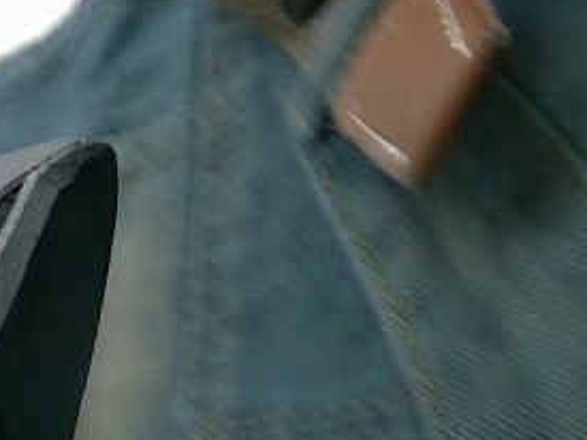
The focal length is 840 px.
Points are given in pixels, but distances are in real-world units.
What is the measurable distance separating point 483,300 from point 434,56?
44 millimetres

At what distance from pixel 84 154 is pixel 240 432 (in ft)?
0.305

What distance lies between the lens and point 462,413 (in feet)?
0.468

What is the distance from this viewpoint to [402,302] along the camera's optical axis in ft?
0.519

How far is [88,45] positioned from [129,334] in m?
0.104

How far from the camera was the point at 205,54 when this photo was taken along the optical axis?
8.83 inches

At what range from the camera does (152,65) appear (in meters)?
0.234

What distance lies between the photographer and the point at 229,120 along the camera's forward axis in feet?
0.682

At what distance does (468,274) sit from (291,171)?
0.173 feet

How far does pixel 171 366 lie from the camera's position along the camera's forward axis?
0.184 metres

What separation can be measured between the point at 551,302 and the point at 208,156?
9.5 cm

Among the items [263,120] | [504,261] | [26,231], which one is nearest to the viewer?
[26,231]

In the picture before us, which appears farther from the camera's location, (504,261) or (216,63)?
(216,63)

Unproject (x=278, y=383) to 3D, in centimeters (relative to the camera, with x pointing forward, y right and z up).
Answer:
(16.7, -0.3, -3.2)

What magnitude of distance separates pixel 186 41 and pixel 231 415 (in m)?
0.109

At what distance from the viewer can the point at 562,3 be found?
163 mm

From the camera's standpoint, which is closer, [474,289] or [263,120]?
[474,289]

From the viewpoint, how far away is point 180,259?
0.196 metres

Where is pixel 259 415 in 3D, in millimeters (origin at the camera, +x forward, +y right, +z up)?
(165, -7, -38)

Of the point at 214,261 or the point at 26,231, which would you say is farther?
the point at 214,261

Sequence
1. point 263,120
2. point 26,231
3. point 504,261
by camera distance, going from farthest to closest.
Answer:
1. point 263,120
2. point 504,261
3. point 26,231

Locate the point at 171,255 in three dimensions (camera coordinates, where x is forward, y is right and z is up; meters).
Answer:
(0.198, -0.029, -0.008)

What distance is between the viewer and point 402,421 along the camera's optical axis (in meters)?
0.150
